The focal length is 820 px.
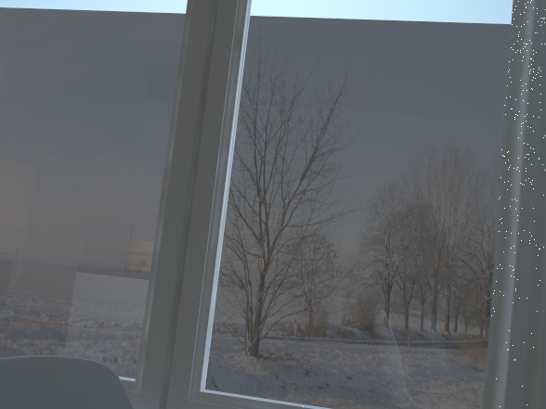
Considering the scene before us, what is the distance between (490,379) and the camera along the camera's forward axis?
2255 millimetres

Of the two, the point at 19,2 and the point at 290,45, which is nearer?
the point at 290,45

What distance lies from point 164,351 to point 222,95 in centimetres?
81

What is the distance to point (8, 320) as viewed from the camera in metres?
2.75

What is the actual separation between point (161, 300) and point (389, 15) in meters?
1.15

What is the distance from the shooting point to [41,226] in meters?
2.76

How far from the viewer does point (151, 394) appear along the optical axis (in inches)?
101

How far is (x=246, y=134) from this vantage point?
2.63 metres

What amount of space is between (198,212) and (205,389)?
1.74 ft

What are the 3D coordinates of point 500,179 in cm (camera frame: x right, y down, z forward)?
(64, -7, 232)

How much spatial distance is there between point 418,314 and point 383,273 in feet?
0.51

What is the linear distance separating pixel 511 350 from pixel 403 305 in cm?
36

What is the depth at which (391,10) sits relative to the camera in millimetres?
2557

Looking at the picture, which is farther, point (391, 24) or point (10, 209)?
point (10, 209)

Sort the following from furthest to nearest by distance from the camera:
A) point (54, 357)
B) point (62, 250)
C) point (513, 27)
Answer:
1. point (62, 250)
2. point (513, 27)
3. point (54, 357)

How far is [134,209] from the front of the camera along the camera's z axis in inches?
106

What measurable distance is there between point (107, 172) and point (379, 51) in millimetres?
974

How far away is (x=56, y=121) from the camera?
279cm

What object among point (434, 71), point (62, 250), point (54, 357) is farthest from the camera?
point (62, 250)

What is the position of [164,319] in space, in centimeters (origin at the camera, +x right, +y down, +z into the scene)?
(-33, 35, 259)

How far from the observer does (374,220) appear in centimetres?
250

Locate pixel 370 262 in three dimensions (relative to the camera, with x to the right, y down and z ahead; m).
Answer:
(0.29, 0.17, 2.49)
